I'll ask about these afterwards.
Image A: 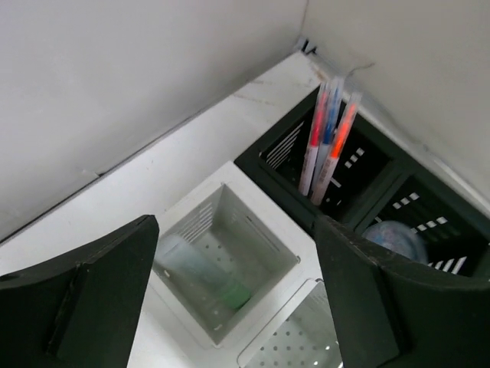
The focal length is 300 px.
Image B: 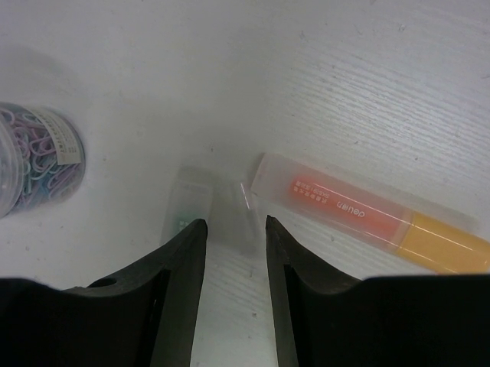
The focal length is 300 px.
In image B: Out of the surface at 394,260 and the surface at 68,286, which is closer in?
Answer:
surface at 394,260
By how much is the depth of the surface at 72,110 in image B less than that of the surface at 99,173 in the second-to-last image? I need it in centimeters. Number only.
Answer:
20.9
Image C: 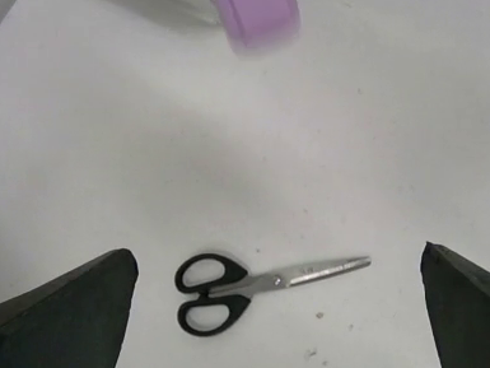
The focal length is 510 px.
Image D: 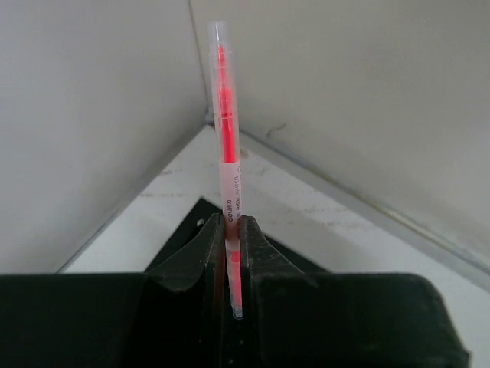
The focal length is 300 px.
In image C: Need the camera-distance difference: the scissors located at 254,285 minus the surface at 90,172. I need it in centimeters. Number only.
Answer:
-11.5
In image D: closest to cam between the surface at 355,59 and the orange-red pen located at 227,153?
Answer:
orange-red pen located at 227,153
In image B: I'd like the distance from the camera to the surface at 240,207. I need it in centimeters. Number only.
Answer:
16.6
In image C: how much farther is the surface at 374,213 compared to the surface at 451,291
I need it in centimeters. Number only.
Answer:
23.7
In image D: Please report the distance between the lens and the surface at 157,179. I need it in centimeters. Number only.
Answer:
36.4
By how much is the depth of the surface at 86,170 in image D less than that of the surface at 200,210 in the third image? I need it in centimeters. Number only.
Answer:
11.0
